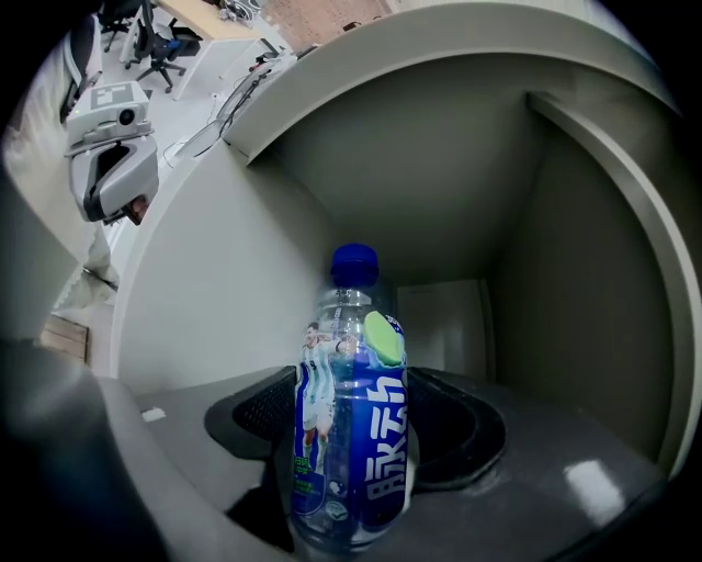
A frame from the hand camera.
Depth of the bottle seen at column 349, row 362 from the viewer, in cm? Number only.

7.4

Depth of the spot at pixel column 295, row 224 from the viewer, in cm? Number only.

13.1

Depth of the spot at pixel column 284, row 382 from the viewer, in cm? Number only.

7.3

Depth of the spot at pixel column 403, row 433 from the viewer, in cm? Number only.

6.6

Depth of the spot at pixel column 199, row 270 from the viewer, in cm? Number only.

6.4

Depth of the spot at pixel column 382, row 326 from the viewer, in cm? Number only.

8.7

